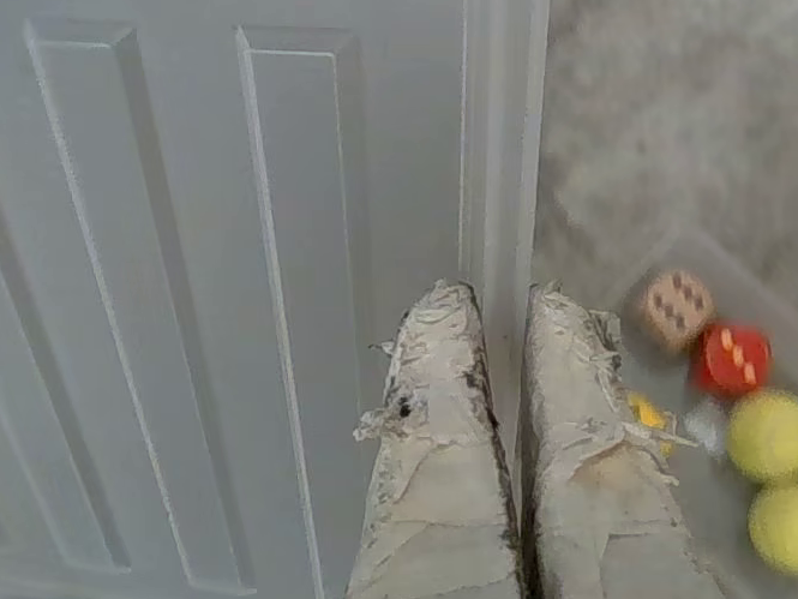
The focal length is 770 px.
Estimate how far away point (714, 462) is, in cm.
59.2
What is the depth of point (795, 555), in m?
0.54
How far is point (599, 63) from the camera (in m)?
0.67
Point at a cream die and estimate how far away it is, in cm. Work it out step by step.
Location: (677, 310)
Edges: (650, 334), (702, 282)
Apparent size = √((702 - 650)² + (334 - 282)²) = 74 px
Physical size ≈ 5.4 cm
Depth = focal length · physical size / apparent size = 770 · 5.4 / 74 = 56.2 cm
